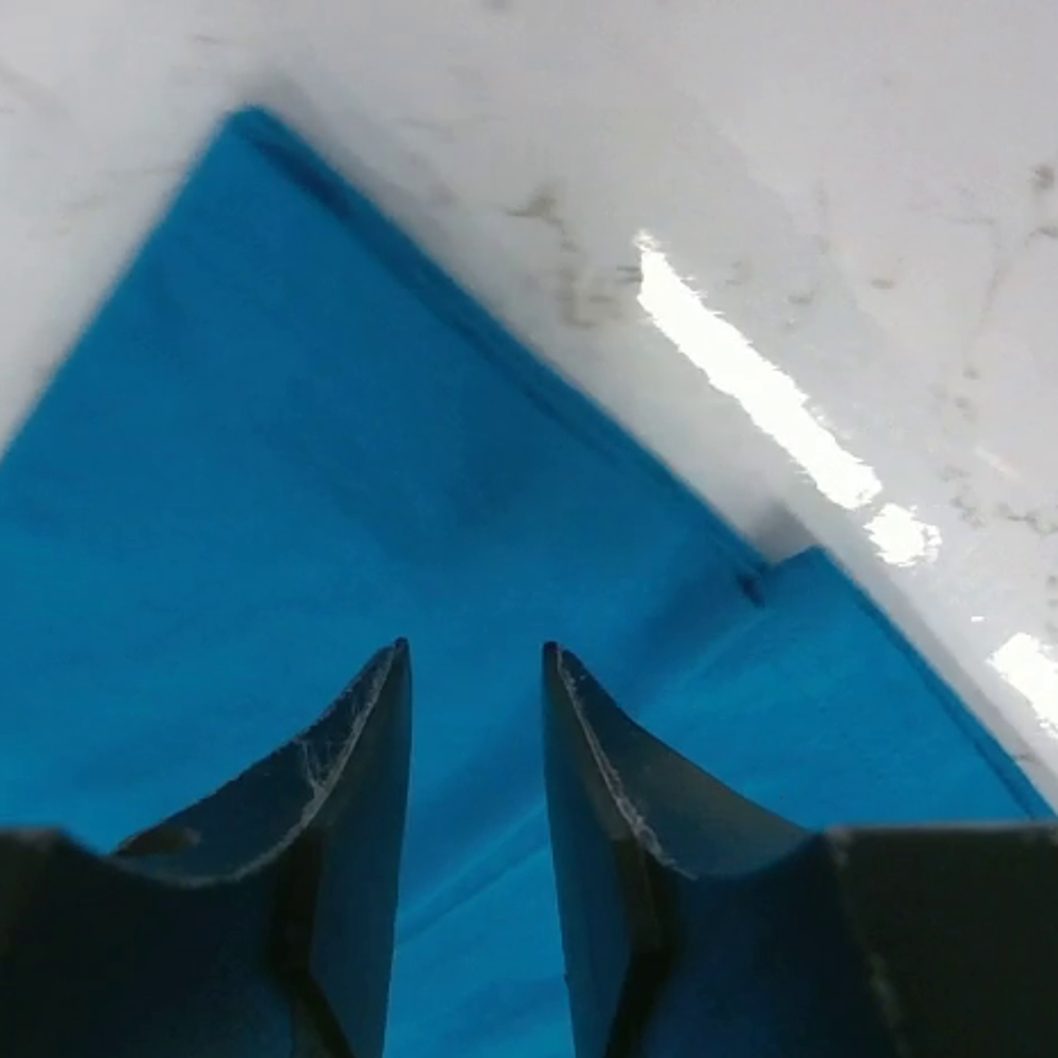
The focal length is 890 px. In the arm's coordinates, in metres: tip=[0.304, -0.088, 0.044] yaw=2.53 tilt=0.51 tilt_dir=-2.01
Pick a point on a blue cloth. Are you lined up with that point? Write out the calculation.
Blue cloth: at (294, 458)
Going straight down, the gripper lands at: (488, 602)
Error right in the picture ≈ -0.036 m
Error up in the picture ≈ 0.029 m
Picture right, in the arm's axes = (cos(yaw), sin(yaw)) = (cos(2.53), sin(2.53)) = (-0.819, 0.574)
Picture up, in the arm's axes = (-sin(yaw), cos(yaw)) = (-0.574, -0.819)
Move = error right × picture right + error up × picture up = -0.036 × (-0.819, 0.574) + 0.029 × (-0.574, -0.819) = (0.013, -0.044) m
Target = tip + move = (0.304, -0.088) + (0.013, -0.044) = (0.317, -0.132) m
Distance to move = √(0.013² + (-0.044)²) = 0.046 m
Lined up (within 0.02 m)? 0.046 ≥ 0.02, so no
